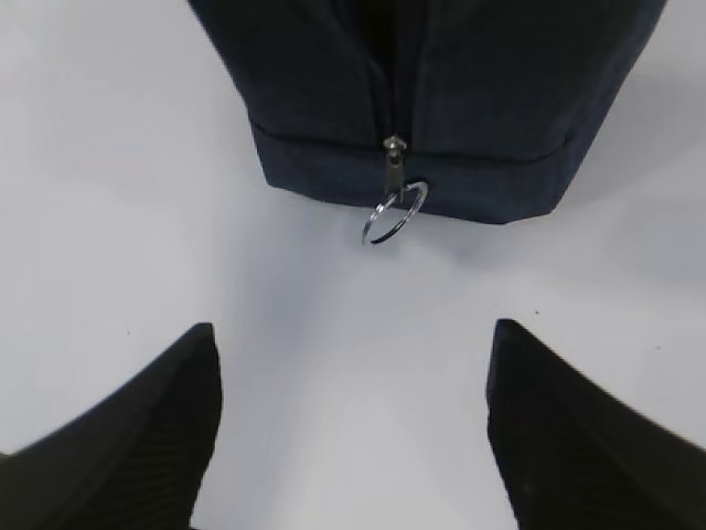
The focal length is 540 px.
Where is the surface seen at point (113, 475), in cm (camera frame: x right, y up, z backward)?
(-3.1, -2.9, -7.0)

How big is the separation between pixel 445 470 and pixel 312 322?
8.5 centimetres

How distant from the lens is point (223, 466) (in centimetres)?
24.5

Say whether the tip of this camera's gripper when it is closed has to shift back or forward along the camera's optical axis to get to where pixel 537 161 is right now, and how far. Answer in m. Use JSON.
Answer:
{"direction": "forward", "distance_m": 0.047}

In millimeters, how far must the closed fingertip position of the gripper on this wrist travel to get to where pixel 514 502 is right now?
43

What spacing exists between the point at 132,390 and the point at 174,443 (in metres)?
0.01

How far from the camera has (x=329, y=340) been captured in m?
0.25

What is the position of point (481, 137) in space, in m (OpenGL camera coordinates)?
(0.036, 0.031, -0.155)

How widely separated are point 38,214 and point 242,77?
20.6 cm

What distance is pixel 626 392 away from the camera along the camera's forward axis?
0.22 meters

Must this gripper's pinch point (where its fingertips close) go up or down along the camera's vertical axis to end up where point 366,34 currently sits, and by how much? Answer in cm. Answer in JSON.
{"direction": "up", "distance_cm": 7.1}

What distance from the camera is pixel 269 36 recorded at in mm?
124

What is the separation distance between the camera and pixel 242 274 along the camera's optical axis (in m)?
0.26

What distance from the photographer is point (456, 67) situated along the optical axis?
126 mm

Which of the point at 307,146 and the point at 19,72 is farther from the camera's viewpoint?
the point at 19,72

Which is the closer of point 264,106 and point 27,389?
point 264,106

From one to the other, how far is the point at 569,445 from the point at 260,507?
0.19m

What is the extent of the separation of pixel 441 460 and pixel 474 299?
7.0cm

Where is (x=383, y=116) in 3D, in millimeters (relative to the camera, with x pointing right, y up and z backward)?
(8, 36, -151)

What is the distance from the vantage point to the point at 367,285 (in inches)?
9.89

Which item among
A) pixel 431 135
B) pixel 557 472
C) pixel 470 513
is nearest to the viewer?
pixel 557 472

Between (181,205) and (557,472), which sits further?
(181,205)

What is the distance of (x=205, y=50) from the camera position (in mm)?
295

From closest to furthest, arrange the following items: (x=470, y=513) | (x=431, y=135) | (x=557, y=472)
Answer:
(x=557, y=472) < (x=431, y=135) < (x=470, y=513)

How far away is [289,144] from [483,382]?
0.13 metres

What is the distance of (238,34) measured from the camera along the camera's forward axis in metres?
0.13

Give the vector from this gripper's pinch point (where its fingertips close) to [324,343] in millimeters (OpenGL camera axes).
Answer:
(-13, -20, -128)
